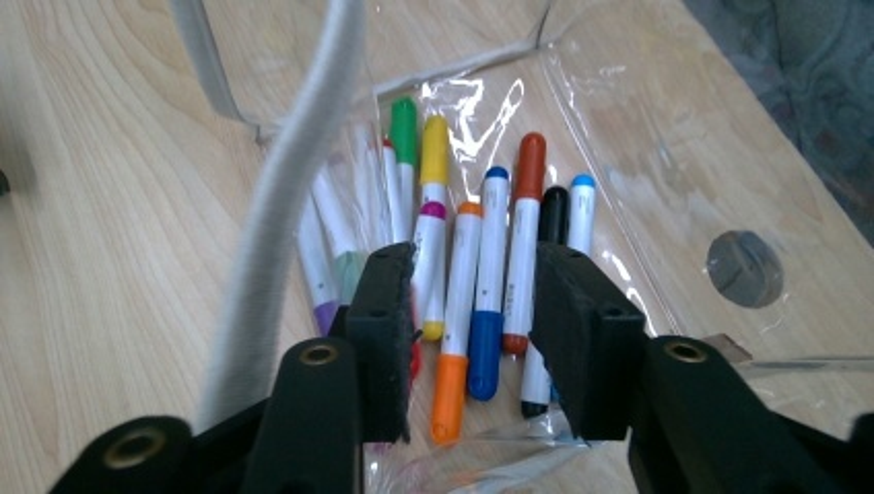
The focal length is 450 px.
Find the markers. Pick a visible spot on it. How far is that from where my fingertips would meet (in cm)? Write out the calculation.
Where the fingertips would meet: pixel (471, 273), depth ≈ 11.2 cm
Markers: pixel (485, 278), depth ≈ 25.0 cm
Forward = object depth − fingertip depth = 25.0 − 11.2 = 13.8 cm
Right of the fingertips ≈ 1.9 cm
Down from the fingertips ≈ 1.1 cm
Distance = √(forward² + right² + down²) = √(13.8² + 1.9² + 1.1²) = 14.0 cm
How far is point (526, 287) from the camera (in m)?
0.251
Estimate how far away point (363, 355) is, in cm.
7.5
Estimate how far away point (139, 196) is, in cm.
26.5
